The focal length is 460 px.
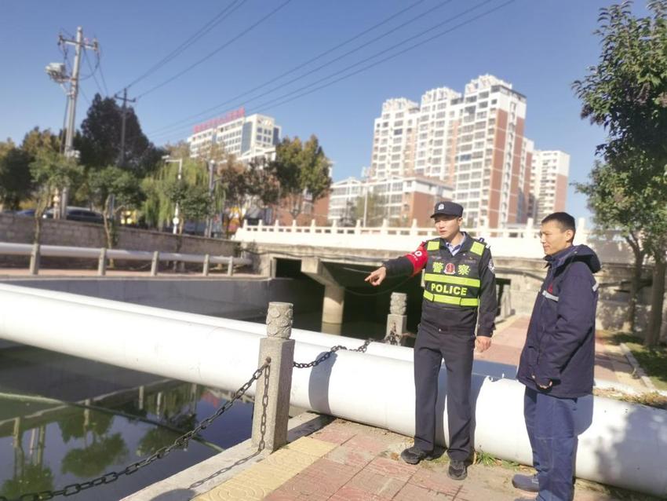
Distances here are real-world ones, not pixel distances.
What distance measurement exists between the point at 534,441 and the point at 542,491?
0.39 meters

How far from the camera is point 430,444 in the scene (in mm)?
3443

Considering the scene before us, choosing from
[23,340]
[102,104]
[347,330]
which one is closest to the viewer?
[23,340]

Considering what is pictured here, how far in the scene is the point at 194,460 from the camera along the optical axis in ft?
19.3

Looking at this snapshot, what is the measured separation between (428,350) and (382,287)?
21920 millimetres

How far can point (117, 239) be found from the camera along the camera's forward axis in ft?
63.8

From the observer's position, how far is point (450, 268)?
3348 millimetres

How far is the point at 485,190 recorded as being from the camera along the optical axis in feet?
256

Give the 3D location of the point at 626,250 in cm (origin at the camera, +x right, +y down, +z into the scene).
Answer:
(970, -1, 1517)

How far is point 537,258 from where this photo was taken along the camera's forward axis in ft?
51.6

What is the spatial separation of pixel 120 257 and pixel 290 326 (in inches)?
566

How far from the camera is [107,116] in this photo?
32719 mm

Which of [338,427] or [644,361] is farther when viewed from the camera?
[644,361]

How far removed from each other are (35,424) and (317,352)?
509 cm

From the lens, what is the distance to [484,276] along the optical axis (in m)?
3.32

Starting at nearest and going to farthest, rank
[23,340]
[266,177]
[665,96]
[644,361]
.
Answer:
[665,96] < [23,340] < [644,361] < [266,177]

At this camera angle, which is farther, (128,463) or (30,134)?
(30,134)

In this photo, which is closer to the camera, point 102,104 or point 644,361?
point 644,361

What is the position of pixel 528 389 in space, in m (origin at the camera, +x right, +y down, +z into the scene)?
(1.33, 0.95, 3.13)

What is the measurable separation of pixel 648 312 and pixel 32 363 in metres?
16.5

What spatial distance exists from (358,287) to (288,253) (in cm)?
513

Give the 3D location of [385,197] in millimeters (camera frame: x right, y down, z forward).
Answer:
(7817, -7934, 68688)

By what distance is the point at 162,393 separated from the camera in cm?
888
